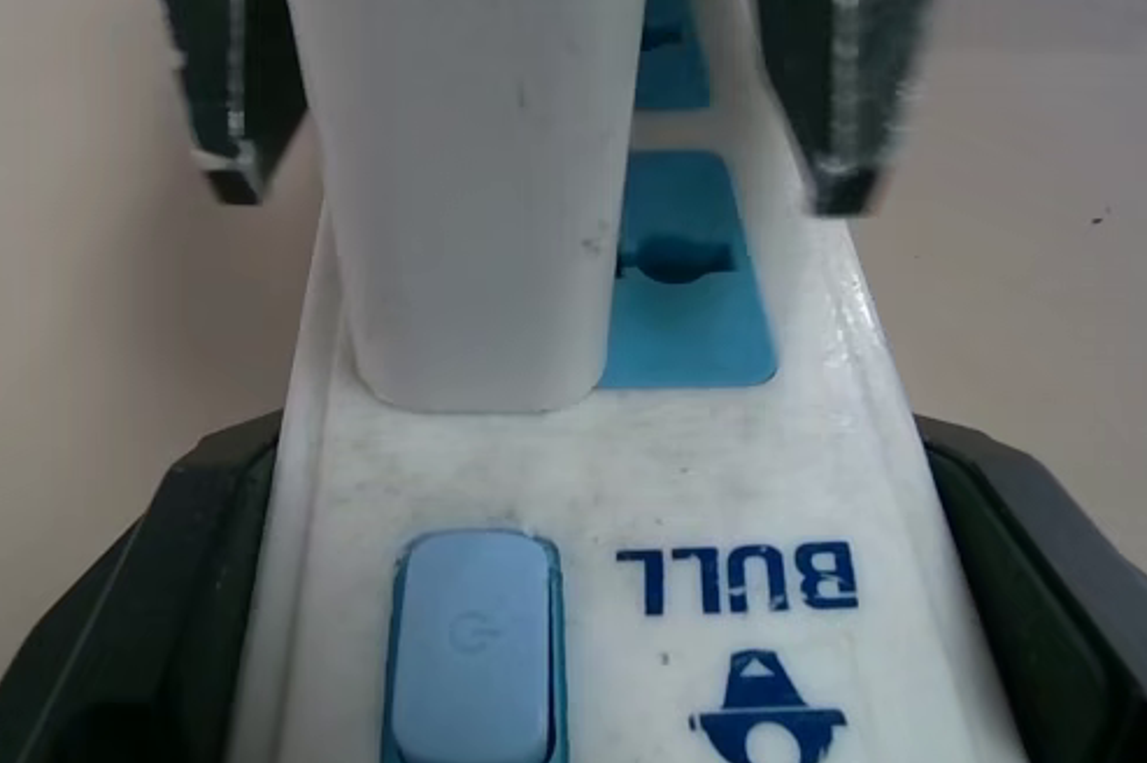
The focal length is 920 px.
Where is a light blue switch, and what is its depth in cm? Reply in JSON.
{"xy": [473, 687], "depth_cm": 6.7}
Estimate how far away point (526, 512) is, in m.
0.078
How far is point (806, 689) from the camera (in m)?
0.068
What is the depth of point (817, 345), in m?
0.087
